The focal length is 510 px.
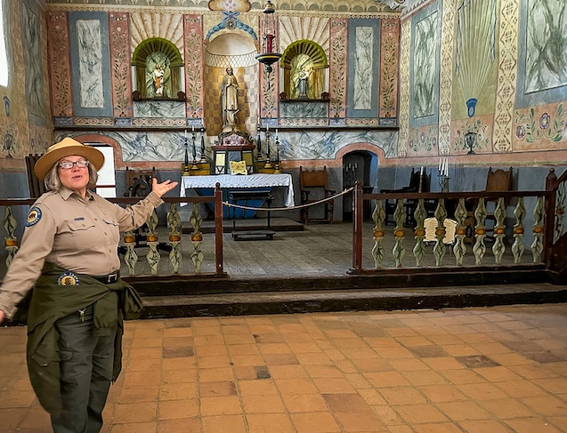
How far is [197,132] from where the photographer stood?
12.1 metres

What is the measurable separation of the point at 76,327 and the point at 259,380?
1.71 meters

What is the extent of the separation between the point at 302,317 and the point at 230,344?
107cm

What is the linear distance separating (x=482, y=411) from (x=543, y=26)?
21.8 ft

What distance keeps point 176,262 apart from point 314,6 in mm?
8811

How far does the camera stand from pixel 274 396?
139 inches

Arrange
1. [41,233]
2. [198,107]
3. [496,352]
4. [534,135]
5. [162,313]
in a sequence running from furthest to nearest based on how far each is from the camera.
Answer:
[198,107] → [534,135] → [162,313] → [496,352] → [41,233]

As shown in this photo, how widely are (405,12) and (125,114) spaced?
698cm

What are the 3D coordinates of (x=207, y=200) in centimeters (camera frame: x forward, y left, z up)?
(577, 86, 18)

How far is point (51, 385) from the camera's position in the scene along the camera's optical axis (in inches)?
95.4

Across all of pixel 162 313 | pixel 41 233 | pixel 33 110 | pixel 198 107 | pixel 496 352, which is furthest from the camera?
pixel 198 107

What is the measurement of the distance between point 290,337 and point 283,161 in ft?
26.6

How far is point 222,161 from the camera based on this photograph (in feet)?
38.4

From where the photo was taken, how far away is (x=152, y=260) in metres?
5.60

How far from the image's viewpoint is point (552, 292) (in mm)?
5946

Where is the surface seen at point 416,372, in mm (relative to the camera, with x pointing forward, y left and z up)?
(3982, -1028, -1212)

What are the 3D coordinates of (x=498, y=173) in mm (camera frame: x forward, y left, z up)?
(8886, -3613, 713)

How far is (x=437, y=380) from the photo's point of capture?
384 cm

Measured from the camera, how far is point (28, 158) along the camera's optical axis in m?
7.18

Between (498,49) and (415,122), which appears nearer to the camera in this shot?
(498,49)

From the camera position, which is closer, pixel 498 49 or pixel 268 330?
pixel 268 330

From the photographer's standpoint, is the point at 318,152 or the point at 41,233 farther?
the point at 318,152

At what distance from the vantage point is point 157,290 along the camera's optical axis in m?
5.63
